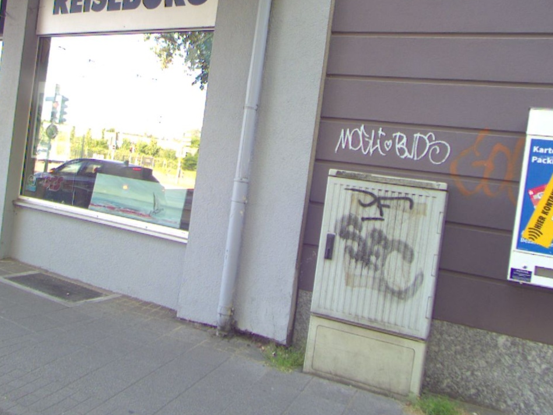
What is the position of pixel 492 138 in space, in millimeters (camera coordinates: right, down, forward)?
(1415, -449, 4085)

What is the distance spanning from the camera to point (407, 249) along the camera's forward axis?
12.8 feet

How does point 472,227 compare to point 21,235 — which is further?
point 21,235

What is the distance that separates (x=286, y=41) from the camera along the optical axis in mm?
4505

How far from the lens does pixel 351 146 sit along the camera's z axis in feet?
14.3

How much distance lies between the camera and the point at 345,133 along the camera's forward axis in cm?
438

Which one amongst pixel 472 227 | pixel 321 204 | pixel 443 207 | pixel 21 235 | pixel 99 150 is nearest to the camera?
pixel 443 207

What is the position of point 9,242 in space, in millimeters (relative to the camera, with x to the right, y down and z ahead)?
(-3011, 390, 6167)

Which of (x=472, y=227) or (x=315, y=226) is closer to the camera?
(x=472, y=227)

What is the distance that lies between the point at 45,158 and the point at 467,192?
432 cm

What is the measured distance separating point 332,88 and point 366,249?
1.21 metres

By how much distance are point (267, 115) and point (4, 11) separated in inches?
150

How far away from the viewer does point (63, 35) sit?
5899 millimetres

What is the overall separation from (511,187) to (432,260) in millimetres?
728

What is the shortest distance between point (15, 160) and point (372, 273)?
4.20m

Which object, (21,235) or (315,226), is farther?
(21,235)

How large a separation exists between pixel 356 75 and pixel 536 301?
1.87 m

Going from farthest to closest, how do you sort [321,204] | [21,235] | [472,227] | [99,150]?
[99,150] > [21,235] > [321,204] > [472,227]

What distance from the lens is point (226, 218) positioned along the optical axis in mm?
4734

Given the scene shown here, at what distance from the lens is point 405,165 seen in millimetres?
4253

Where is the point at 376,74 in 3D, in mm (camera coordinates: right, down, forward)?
(711, -935, 4311)

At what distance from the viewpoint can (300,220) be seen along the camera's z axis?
4427 mm

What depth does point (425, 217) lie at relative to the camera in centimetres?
389
